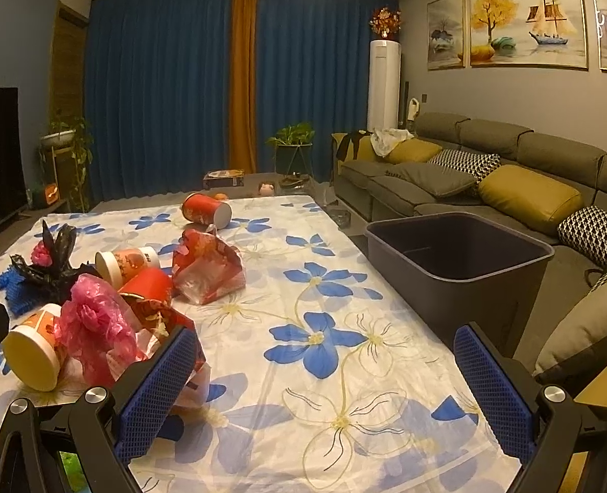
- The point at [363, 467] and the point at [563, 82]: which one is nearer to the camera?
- the point at [363, 467]
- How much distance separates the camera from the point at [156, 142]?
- 3.11 m
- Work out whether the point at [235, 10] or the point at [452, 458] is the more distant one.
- the point at [235, 10]
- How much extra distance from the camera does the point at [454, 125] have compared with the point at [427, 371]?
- 2.07 m
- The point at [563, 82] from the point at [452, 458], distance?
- 2.36 m
